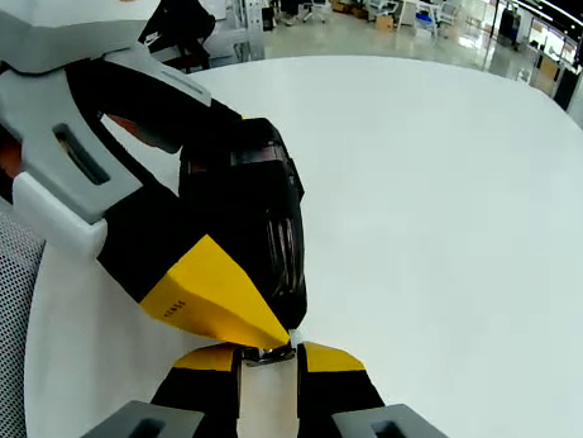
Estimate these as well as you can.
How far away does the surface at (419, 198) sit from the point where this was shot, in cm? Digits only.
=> 19.1
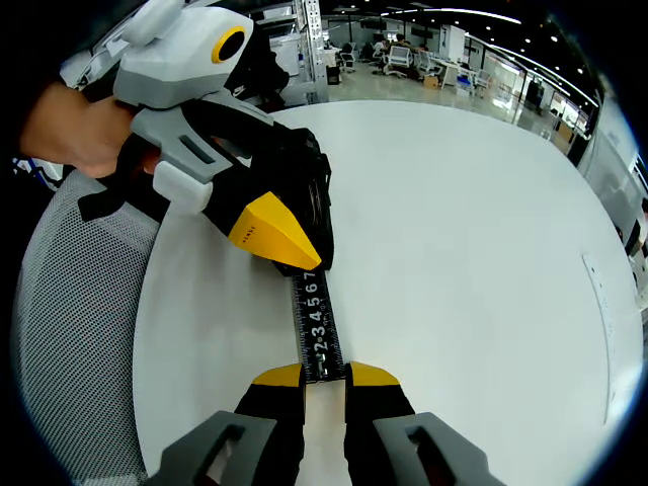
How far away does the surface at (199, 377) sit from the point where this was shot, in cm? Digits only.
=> 12.7
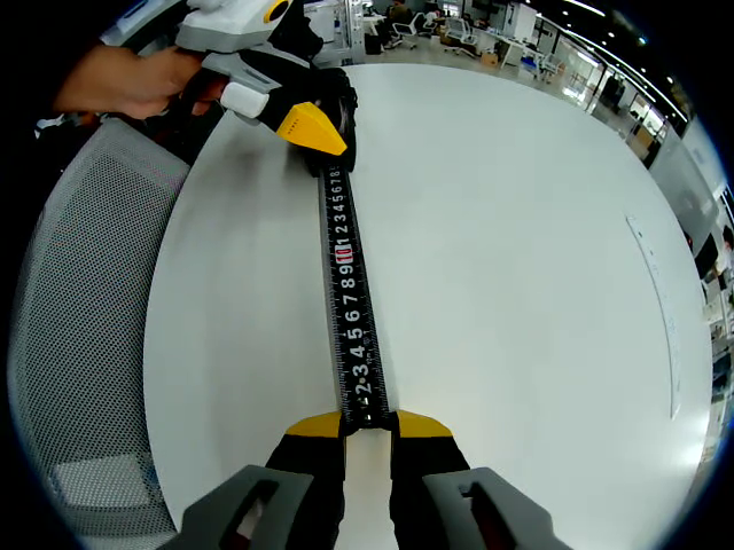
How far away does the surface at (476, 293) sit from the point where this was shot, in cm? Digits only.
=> 15.0
